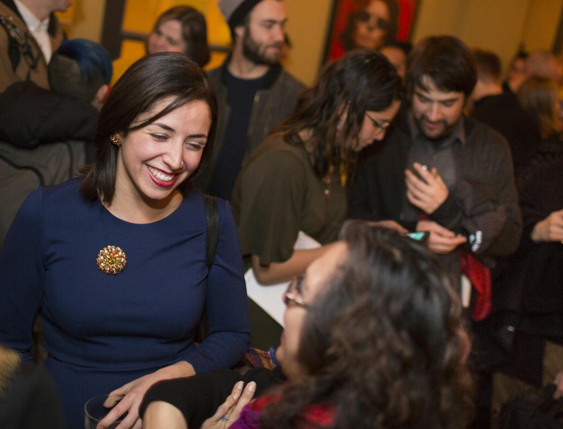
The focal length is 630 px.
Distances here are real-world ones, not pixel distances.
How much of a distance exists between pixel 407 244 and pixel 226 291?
887mm

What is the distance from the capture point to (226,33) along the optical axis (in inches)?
212

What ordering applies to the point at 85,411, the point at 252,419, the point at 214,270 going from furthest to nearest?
the point at 214,270 → the point at 85,411 → the point at 252,419

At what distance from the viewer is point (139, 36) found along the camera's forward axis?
15.6 feet

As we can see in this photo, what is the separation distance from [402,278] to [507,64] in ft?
20.1

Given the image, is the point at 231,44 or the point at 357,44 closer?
the point at 231,44

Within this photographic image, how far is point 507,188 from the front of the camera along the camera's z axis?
9.21ft

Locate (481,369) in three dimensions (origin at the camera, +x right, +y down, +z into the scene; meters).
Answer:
(1.00, 0.77, 3.12)

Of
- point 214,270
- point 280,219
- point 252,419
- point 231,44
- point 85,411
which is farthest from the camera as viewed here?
point 231,44

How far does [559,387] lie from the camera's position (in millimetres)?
2834

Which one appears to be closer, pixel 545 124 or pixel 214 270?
pixel 214 270

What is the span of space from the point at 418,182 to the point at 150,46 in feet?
6.63

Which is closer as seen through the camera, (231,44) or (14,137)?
(14,137)

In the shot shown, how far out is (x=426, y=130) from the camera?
2810 millimetres

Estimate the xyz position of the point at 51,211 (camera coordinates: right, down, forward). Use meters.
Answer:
(-0.65, -0.01, 1.81)

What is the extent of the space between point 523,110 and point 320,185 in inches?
88.7

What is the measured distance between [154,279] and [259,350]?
475 mm

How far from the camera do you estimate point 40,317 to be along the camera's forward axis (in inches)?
104

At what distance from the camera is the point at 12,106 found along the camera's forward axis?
2514mm

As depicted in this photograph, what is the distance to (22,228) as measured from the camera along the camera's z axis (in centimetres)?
179

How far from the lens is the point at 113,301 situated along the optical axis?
1.78 m

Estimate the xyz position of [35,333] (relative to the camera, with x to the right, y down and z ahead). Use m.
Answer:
(-1.02, 0.49, 2.66)

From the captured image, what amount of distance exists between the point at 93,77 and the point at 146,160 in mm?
1209
